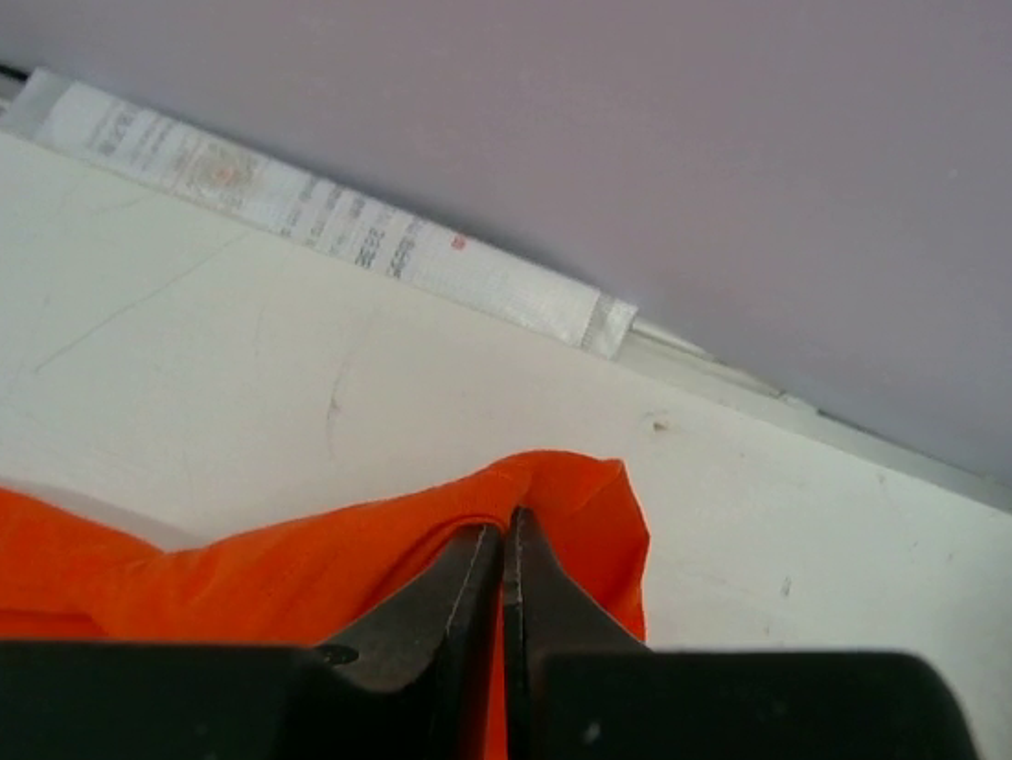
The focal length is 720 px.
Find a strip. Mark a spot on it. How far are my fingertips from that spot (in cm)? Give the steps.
Where the fingertips would meet: pixel (503, 525), depth: about 14.9 cm
Strip: pixel (313, 216), depth: about 33.9 cm
Ahead = object depth - fingertip depth = 33.9 - 14.9 = 19.0 cm
Right of the fingertips: about -9.8 cm
Down from the fingertips: about -12.5 cm
Straight-line distance = sqrt(ahead^2 + right^2 + down^2) = sqrt(19.0^2 + (-9.8)^2 + (-12.5)^2) = 24.8 cm
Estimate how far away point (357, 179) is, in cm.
34.5
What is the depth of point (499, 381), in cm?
30.3
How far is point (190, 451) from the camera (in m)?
0.279
